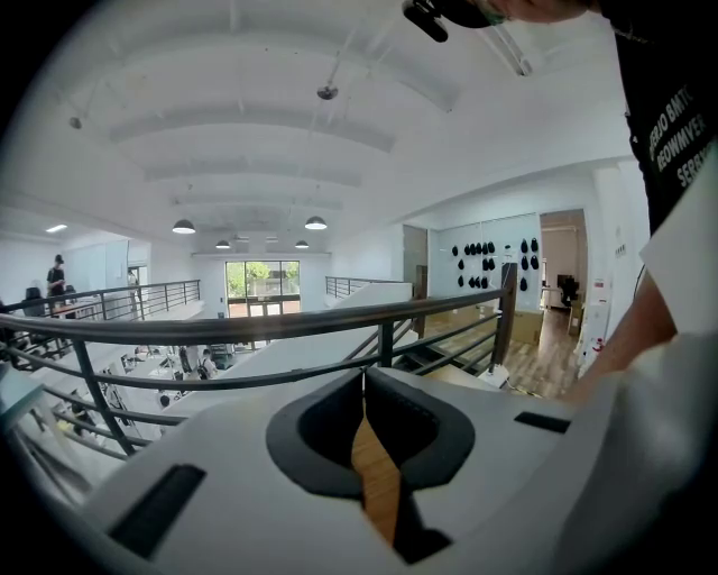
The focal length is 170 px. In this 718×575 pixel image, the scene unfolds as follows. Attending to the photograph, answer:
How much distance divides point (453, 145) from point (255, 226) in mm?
6239

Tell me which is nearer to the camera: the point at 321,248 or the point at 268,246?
the point at 268,246

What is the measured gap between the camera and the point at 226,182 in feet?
10.746

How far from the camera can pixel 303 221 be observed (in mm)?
5926

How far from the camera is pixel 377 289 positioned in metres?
2.441

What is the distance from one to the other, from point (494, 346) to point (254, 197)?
6.142 m

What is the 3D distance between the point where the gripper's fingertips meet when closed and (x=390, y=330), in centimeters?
64.8

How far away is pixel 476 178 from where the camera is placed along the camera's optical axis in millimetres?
1684

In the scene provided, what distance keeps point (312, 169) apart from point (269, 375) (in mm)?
4461

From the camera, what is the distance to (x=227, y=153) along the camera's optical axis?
2.414 meters

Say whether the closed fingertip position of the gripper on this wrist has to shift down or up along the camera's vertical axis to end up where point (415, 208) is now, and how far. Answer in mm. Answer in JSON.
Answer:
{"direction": "up", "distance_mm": 1399}

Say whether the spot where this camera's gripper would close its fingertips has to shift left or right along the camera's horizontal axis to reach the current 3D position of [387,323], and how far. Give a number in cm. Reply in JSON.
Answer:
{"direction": "right", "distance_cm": 10.7}

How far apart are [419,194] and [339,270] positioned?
13.448 ft

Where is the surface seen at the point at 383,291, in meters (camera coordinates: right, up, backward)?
(0.326, -0.066, -2.491)

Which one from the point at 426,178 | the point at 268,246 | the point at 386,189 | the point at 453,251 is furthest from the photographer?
the point at 268,246

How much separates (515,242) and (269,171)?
18.109ft

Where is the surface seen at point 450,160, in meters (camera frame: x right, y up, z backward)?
(1.271, 1.810, -1.919)

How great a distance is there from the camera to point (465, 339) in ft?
9.028

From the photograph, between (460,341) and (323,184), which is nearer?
(460,341)

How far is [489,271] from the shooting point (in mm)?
3216

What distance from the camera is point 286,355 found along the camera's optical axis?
191.1 centimetres

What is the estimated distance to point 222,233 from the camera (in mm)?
5277

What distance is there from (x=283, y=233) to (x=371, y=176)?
158.89 inches

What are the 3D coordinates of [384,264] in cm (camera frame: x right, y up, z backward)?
(53.7, 52.4, -388.7)

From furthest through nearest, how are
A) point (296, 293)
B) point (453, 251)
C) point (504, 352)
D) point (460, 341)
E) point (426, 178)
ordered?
point (296, 293) > point (453, 251) > point (460, 341) > point (426, 178) > point (504, 352)

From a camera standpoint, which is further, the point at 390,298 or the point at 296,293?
the point at 296,293

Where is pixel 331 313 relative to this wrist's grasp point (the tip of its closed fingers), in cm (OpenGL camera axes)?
(-11.5, -4.4, -49.6)
